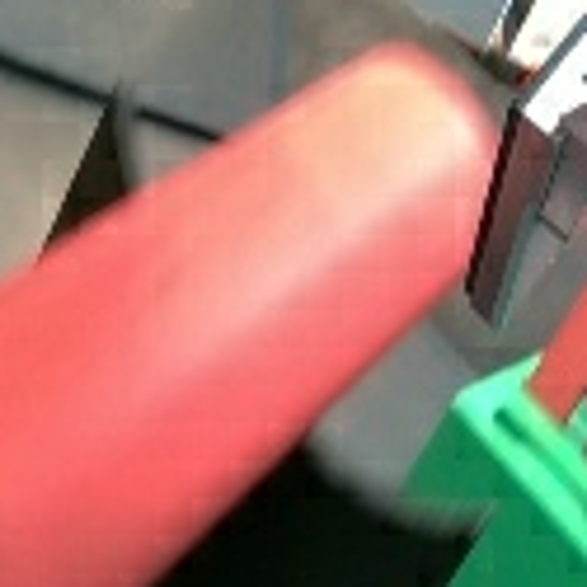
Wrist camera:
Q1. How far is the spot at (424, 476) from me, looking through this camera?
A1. 0.300 metres

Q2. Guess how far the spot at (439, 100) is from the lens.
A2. 0.175 metres

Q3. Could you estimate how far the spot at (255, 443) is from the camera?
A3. 0.135 metres

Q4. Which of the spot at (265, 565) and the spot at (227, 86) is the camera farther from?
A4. the spot at (227, 86)

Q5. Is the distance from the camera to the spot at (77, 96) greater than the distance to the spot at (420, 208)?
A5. yes

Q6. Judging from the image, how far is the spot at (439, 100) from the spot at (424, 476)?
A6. 0.156 metres

